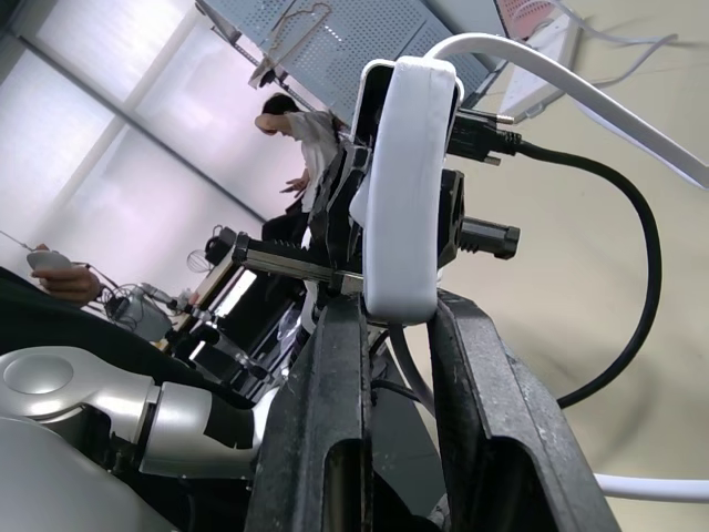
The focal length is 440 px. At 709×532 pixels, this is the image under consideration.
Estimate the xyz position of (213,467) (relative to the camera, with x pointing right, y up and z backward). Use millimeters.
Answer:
(-107, -158, -342)

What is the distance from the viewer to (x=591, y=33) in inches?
22.79

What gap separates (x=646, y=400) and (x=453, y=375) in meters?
0.239

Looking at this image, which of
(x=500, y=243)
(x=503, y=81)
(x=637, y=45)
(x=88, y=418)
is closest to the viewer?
(x=500, y=243)

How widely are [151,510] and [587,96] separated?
0.333 metres

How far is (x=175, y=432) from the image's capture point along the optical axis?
33.0cm

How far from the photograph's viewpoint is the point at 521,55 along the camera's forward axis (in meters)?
0.151

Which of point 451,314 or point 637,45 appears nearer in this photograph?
point 451,314

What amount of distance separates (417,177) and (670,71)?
482mm

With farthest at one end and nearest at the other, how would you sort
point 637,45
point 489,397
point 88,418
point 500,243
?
point 637,45
point 88,418
point 500,243
point 489,397

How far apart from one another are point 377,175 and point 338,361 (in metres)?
0.036

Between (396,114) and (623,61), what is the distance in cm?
55.4

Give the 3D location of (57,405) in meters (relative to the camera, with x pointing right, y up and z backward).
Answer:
(-0.201, -0.096, -0.299)

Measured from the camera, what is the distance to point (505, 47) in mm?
149

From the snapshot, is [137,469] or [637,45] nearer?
[137,469]

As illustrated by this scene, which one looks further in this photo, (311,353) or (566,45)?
(566,45)

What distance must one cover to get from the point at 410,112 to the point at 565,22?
754 millimetres

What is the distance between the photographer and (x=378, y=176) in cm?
8.4

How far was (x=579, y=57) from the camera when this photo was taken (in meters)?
0.609

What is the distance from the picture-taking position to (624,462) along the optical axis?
0.236 meters

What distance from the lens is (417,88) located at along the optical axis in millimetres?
85

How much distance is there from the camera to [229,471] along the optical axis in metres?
0.348

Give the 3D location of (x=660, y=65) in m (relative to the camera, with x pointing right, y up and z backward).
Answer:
(0.315, 0.202, -0.436)
